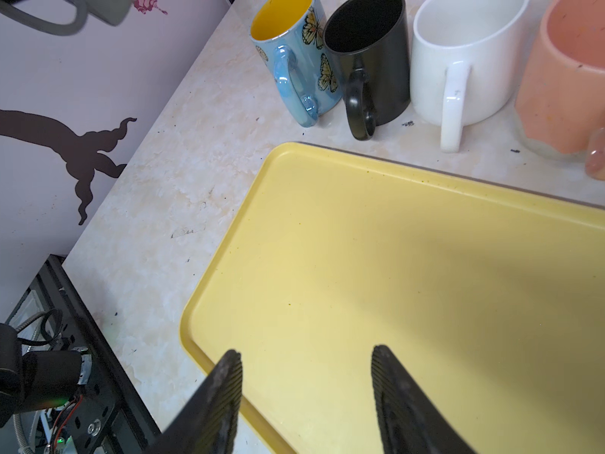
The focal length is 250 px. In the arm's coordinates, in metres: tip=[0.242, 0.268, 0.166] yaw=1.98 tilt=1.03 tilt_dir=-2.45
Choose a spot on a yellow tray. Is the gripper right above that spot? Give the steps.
Yellow tray: at (516, 292)
Going straight down, the gripper lands at: (379, 361)
Gap right in the picture ≈ 0.110 m
Gap up in the picture ≈ 0.043 m
Picture right, in the arm's axes = (cos(yaw), sin(yaw)) = (cos(1.98), sin(1.98)) = (-0.398, 0.917)
Picture up, in the arm's axes = (-sin(yaw), cos(yaw)) = (-0.917, -0.398)
Move = gap right × picture right + gap up × picture up = 0.110 × (-0.398, 0.917) + 0.043 × (-0.917, -0.398) = (-0.083, 0.084) m
Target = tip + move = (0.242, 0.268) + (-0.083, 0.084) = (0.159, 0.352) m
Length of the move = √((-0.083)² + 0.084²) = 0.118 m
Lined up (within 0.02 m)? 0.118 ≥ 0.02, so no
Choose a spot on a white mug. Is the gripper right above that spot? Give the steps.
White mug: at (448, 54)
Going straight down, the gripper lands at: (379, 361)
Gap right in the picture ≈ 0.101 m
Gap up in the picture ≈ 0.199 m
Picture right, in the arm's axes = (cos(yaw), sin(yaw)) = (cos(1.98), sin(1.98)) = (-0.398, 0.917)
Picture up, in the arm's axes = (-sin(yaw), cos(yaw)) = (-0.917, -0.398)
Move = gap right × picture right + gap up × picture up = 0.101 × (-0.398, 0.917) + 0.199 × (-0.917, -0.398) = (-0.223, 0.013) m
Target = tip + move = (0.242, 0.268) + (-0.223, 0.013) = (0.019, 0.281) m
Length of the move = √((-0.223)² + 0.013²) = 0.223 m
Lined up (within 0.02 m)? 0.223 ≥ 0.02, so no
